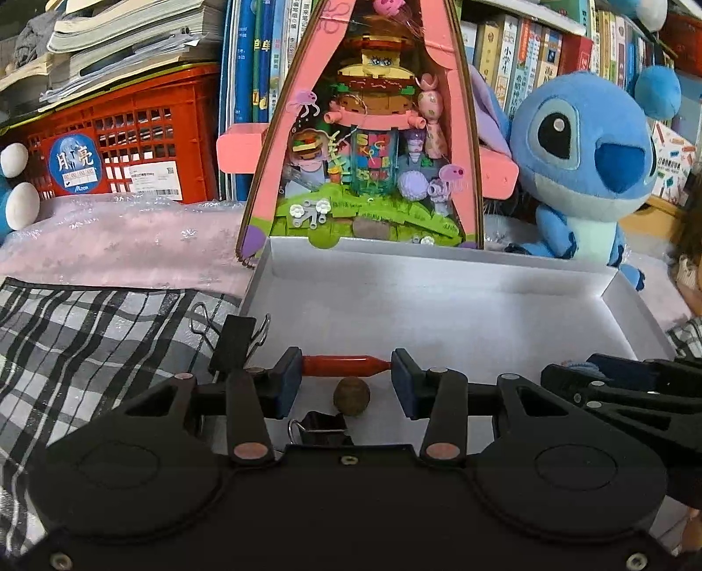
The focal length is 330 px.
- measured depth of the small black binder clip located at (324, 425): 13.4 centimetres.
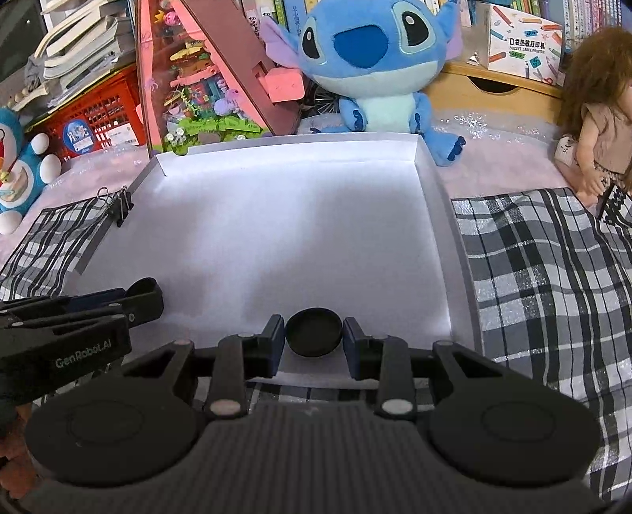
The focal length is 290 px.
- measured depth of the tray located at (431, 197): 22.5 centimetres.
